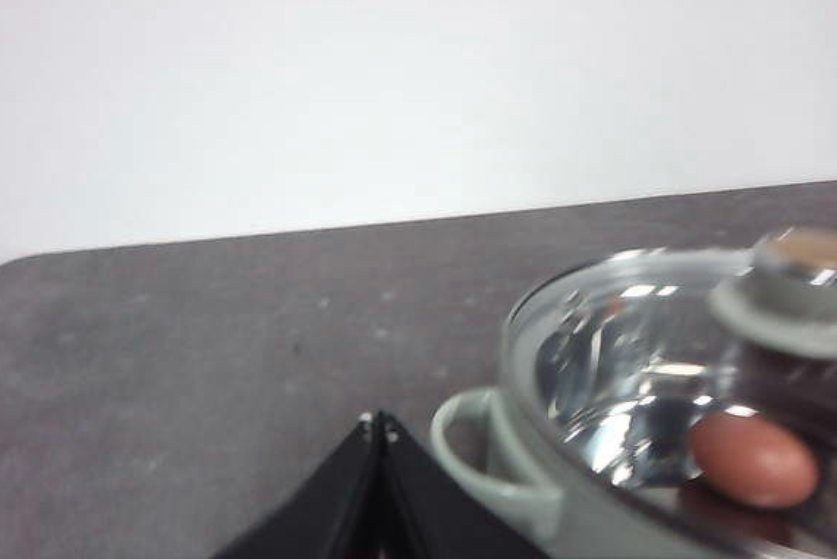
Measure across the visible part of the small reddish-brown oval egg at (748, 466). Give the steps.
Physical size ≈ 4.4 cm
Opposite edges: (731, 497), (773, 423)
Size in pixels = √((773 - 731)² + (497 - 423)²) = 85 px
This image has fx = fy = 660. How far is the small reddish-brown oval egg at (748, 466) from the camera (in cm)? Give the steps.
Distance from the camera = focal length × physical size / size in pixels = 660 × 4.4 / 85 = 34.2 cm
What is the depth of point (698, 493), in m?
0.364
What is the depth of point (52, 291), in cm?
68.1
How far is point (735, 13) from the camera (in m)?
0.758
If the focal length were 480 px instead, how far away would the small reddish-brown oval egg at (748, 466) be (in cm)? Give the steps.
Distance from the camera = focal length × physical size / size in pixels = 480 × 4.4 / 85 = 24.8 cm
